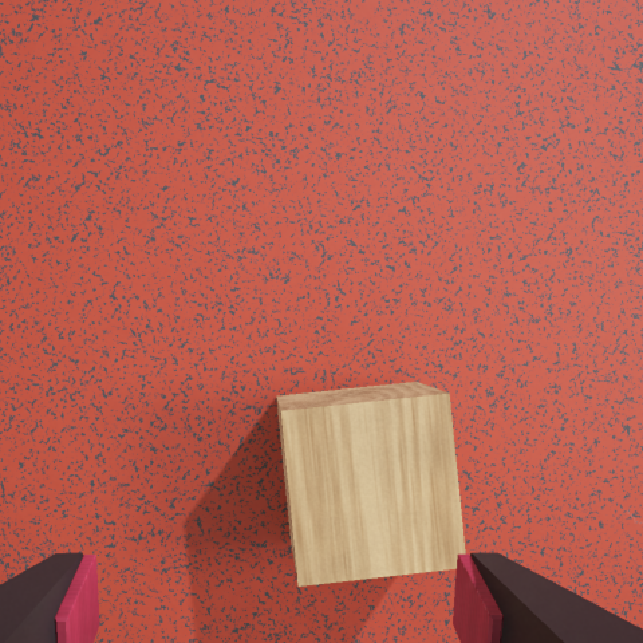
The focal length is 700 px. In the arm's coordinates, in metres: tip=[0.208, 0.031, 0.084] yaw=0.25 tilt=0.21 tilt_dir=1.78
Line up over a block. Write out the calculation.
Block: pixel (370, 482)
Where the gripper would land: (267, 468)
Gap right in the picture ≈ 0.030 m
Gap up in the picture ≈ 0.005 m, after correcting for the viewing angle (in raw pixels, the point is below the landing spot)
Picture right, in the arm's axes = (cos(yaw), sin(yaw)) = (cos(0.25), sin(0.25)) = (0.969, 0.247)
Picture up, in the arm's axes = (-sin(yaw), cos(yaw)) = (-0.247, 0.969)
Move = gap right × picture right + gap up × picture up = 0.030 × (0.969, 0.247) + 0.005 × (-0.247, 0.969) = (0.028, 0.012) m
Goal = tip + move = (0.208, 0.031) + (0.028, 0.012) = (0.236, 0.043) m
Length of the move = √(0.028² + 0.012²) = 0.030 m
Lined up before moving (within 0.02 m)? 0.030 ≥ 0.02, so no
